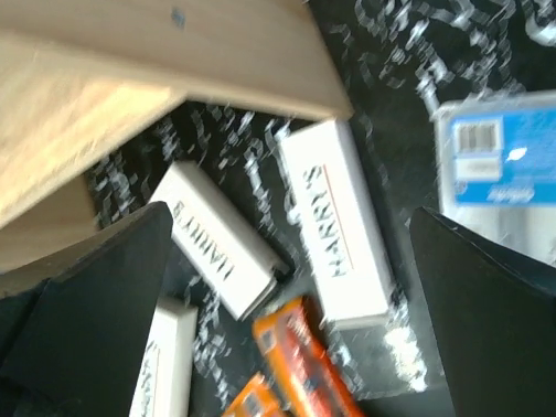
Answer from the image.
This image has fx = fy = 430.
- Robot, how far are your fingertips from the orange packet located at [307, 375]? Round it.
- That's about 30cm.
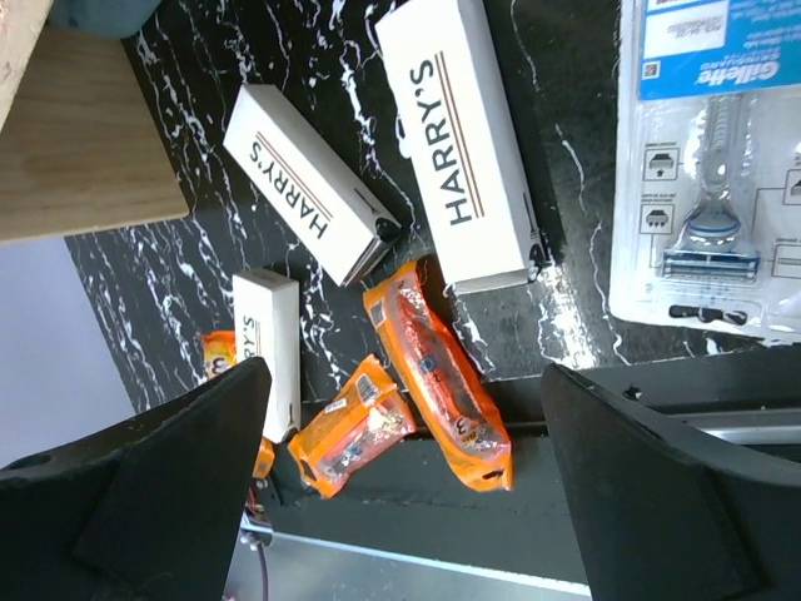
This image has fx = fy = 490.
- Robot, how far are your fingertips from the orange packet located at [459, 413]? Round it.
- That's about 21cm.
